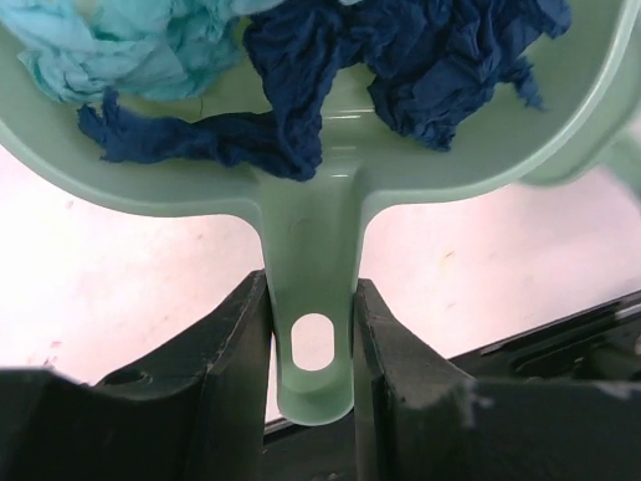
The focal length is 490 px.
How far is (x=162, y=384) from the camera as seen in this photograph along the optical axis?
0.230ft

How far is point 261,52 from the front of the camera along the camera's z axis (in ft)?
0.355

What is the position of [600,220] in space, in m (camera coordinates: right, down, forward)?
(0.275, -0.020, 0.471)

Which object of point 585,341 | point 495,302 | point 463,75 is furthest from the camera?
point 585,341

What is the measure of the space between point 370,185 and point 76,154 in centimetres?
7.0

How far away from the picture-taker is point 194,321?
0.360 metres

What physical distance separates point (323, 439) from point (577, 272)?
0.296 m

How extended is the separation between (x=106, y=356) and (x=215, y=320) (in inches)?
10.99

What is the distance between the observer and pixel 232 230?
347 mm

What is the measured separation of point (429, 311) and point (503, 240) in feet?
0.305

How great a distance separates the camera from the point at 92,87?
0.118 meters

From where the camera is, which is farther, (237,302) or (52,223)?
(52,223)

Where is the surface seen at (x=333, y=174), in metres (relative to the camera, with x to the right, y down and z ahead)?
(0.003, -0.016, 0.121)

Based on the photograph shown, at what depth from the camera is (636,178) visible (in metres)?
0.238

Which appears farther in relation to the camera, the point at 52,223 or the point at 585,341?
the point at 585,341

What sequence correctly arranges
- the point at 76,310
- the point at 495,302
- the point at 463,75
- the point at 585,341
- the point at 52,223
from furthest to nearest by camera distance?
the point at 585,341 → the point at 495,302 → the point at 76,310 → the point at 52,223 → the point at 463,75

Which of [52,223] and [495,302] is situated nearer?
[52,223]

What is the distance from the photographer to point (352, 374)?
0.147m

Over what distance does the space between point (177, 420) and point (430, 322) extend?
39.7cm

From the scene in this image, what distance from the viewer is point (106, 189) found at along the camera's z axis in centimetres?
11.2

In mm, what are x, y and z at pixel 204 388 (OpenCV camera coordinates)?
(-17, 22, 74)

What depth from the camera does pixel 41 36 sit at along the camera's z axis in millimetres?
107

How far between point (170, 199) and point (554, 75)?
97 mm
